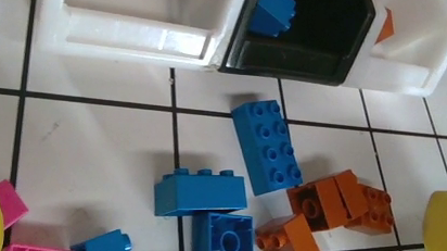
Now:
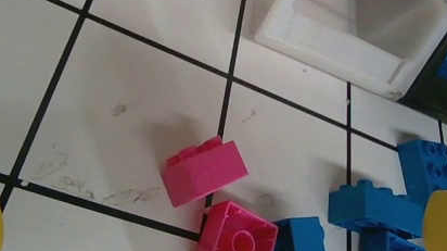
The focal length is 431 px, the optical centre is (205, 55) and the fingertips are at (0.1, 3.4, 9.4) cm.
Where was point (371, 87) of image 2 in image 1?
[183, 66]
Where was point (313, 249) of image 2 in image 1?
out of view
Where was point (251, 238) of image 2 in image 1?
out of view
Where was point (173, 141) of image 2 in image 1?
out of view
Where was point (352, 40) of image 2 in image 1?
[149, 25]
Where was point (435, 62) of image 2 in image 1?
[243, 27]
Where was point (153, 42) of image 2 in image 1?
out of view
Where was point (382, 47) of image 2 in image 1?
[186, 23]
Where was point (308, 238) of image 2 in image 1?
out of view
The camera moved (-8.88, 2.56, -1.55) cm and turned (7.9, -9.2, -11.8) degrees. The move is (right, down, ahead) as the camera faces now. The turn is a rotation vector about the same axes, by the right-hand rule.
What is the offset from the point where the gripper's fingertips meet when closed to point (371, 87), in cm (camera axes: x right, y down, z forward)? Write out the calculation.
Match in image 1: (183, 66)
Lens distortion: small
Without the rotation = (183, 66) rotated by (-7.9, 9.2, 11.8) degrees = (244, 128)
Disparity in x = 244 - 371 = -127 px
Pixels from centre = 244 - 205 = 39 px
Depth = (focal length * move right - pixels from centre * move ahead) / disparity = (431 * (-8.88) - 39 * (-1.55)) / (-127) = (-3827.28 - (-60.45)) / (-127) = -3766.83 / (-127) = 29.7 cm
Right of the camera = (x - centre x) * depth / focal length = (371 - 205) * 29.7 / 431 = 11.4 cm
Down from the camera = (y - centre y) * depth / focal length = (87 - 55) * 29.7 / 431 = 2.2 cm
From the fingertips = (right, down, depth) - fingertips = (11.4, 2.2, 29.7) - (0.1, 3.4, 9.4) = (11.3, -1.2, 20.3) cm
Would the fingertips close on that exact spot? no
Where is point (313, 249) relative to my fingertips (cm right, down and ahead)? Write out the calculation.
Match in image 1: out of view, so can't triangulate
Depth by eye ~ 21.6 cm
Right of the camera = (x - centre x) * depth / focal length = (313 - 205) * 21.6 / 431 = 5.4 cm
Down from the camera = (y - centre y) * depth / focal length = (249 - 55) * 21.6 / 431 = 9.7 cm
From the fingertips = (right, down, depth) - fingertips = (5.4, 9.7, 21.6) - (0.1, 3.4, 9.4) = (5.3, 6.3, 12.2) cm
Would the fingertips close on that exact spot? no
